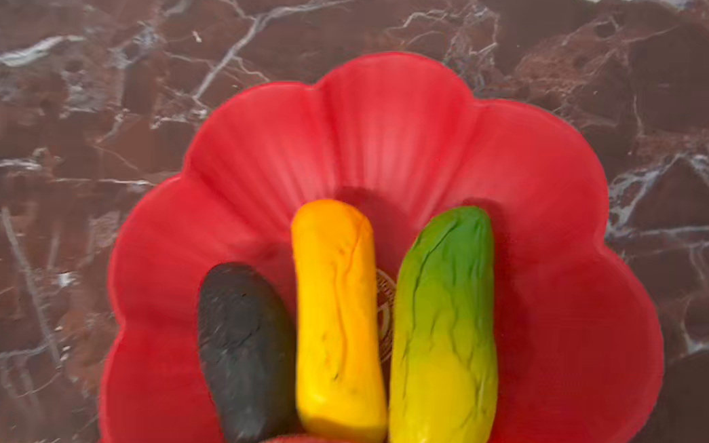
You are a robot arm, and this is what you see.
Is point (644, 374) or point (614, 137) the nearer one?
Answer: point (644, 374)
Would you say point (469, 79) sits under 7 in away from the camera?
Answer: no
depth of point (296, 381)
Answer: 8.4 in
